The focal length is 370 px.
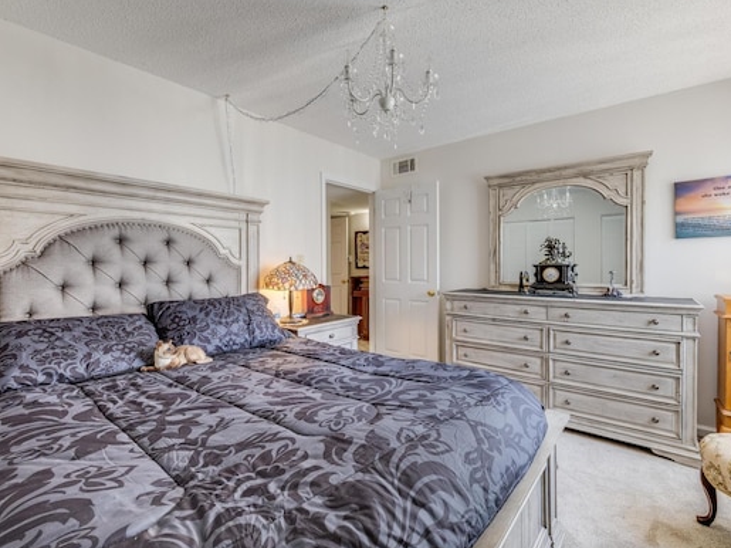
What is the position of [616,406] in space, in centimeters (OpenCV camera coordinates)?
(171, 90, 251)

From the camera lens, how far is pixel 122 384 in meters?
1.51

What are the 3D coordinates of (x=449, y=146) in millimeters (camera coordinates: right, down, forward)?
(876, -1325, 3816)

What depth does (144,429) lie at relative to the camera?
3.56 feet

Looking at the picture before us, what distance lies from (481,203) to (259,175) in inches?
83.0

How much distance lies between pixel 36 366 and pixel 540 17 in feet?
9.04

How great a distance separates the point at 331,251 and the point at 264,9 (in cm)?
505

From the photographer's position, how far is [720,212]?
8.20ft

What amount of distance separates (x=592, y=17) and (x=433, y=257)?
7.44 feet

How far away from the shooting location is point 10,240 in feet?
6.24

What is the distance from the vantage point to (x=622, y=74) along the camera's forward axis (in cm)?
241

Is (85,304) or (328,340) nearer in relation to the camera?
(85,304)

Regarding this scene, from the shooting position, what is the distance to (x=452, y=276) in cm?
385

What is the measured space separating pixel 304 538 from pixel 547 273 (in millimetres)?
2959

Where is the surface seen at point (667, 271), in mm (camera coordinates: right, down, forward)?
(2266, -19, 2728)

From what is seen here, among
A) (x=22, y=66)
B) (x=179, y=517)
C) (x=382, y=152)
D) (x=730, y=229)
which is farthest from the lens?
(x=382, y=152)

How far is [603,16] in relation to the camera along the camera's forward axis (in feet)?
5.98

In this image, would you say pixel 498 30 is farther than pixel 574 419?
No

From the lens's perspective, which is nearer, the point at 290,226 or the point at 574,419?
the point at 574,419

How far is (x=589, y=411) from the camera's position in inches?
103

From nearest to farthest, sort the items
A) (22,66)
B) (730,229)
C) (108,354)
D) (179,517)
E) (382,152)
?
(179,517) → (108,354) → (22,66) → (730,229) → (382,152)

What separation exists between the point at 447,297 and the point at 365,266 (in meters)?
3.18

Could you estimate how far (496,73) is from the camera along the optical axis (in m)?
2.40
